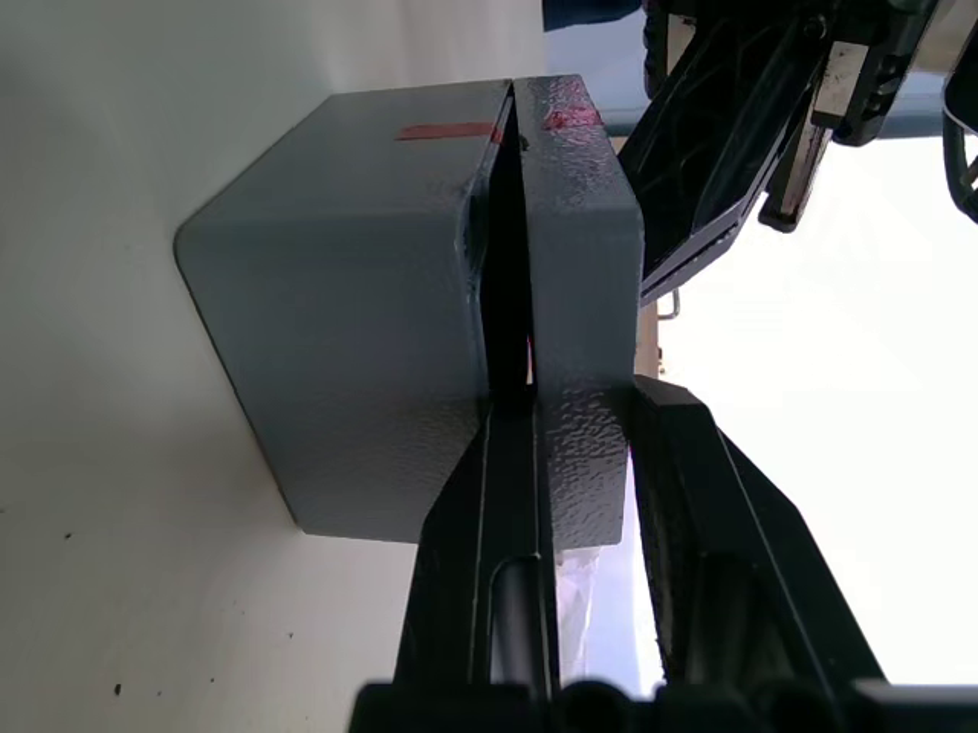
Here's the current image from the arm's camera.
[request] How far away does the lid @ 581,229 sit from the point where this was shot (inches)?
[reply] 3.1 inches
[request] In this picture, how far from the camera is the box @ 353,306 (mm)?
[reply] 84 millimetres
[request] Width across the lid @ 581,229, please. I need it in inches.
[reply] 0.6 inches
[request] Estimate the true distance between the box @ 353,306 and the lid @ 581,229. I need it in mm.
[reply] 33 millimetres
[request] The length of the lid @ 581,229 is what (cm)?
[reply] 10.3 centimetres
